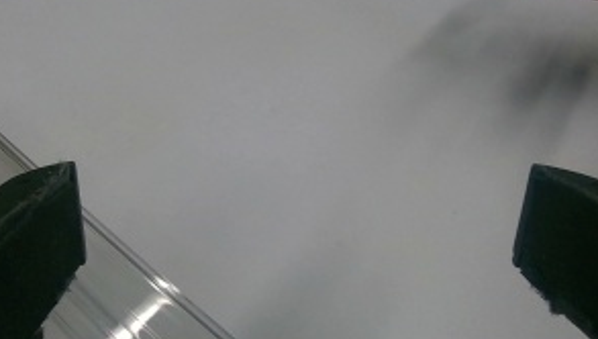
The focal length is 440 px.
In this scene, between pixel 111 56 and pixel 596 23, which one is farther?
pixel 596 23

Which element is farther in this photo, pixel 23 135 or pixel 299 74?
pixel 299 74

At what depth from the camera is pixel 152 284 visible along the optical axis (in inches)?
7.80

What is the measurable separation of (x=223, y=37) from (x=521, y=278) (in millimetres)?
251

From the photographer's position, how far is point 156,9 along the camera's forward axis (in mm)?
345

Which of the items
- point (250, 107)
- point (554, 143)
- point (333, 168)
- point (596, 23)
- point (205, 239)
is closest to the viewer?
point (205, 239)

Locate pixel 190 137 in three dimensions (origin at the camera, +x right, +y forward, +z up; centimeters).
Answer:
(-6.5, 26.0, 1.9)

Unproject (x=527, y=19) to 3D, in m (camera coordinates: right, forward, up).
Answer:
(0.215, 0.431, 0.142)

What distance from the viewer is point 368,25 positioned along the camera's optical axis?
0.380 metres

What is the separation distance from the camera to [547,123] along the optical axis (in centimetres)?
33.1

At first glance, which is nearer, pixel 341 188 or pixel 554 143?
pixel 341 188

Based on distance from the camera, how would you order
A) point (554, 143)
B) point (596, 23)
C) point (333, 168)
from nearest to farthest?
point (333, 168) < point (554, 143) < point (596, 23)

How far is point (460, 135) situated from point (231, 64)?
6.47 inches

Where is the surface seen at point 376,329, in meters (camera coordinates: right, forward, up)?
(0.034, 0.206, -0.072)

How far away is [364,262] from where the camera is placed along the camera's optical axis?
0.228 metres

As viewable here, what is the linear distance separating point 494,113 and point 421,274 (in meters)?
0.157

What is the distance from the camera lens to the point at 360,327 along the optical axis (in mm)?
206

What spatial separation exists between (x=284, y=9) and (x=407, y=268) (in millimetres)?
246

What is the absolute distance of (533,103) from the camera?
1.131 ft

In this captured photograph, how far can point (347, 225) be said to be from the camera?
0.789 feet

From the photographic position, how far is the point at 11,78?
0.881ft

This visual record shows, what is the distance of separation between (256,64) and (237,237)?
0.477ft

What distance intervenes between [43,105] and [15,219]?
0.231m
